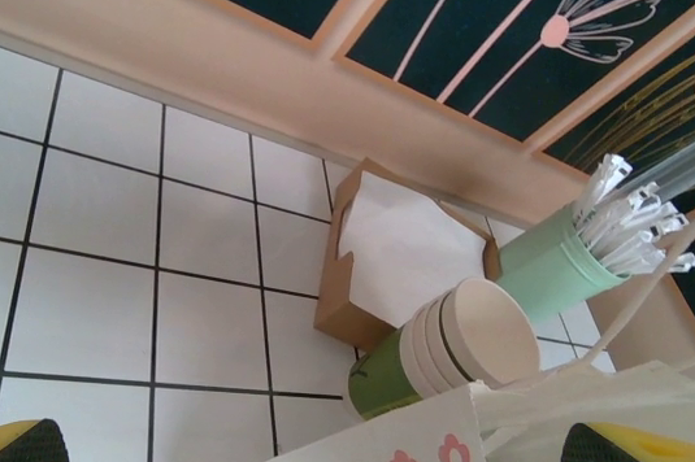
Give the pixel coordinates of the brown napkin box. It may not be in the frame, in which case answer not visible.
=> (342, 301)
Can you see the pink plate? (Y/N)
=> N.
